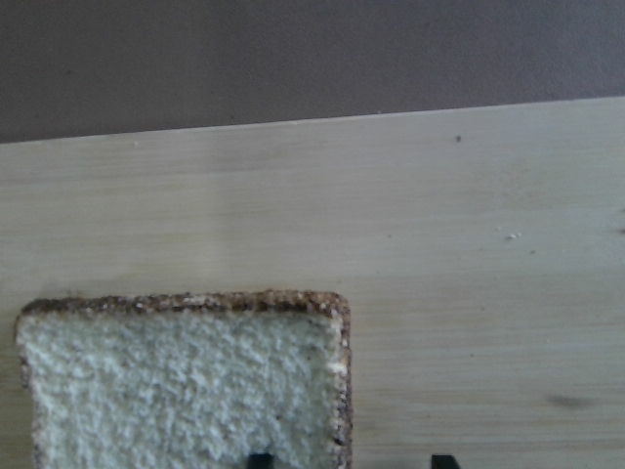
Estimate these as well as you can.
[request] The spot at (212, 404) closer than 7 centimetres to the lens?
[reply] no
[request] Camera-to-spot at (434, 101) range? [centimetres] Round it. Say it as you would aloud.
[reply] sixteen centimetres
[request] Depth estimate for the spot at (466, 243), please. [centimetres] Round it. Say it as you would aloud.
[reply] fifteen centimetres
